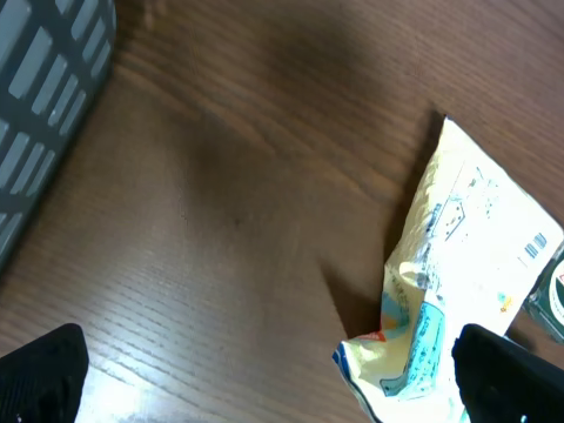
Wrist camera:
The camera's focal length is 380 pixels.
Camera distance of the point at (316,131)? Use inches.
About 11.1 in.
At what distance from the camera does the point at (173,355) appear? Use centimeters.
About 25.2 cm.
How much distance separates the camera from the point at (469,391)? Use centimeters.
About 8.7 cm.
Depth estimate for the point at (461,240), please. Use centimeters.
About 24.8 cm.
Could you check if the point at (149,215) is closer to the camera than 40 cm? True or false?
True.
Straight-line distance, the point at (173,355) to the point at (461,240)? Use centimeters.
About 20.3 cm.
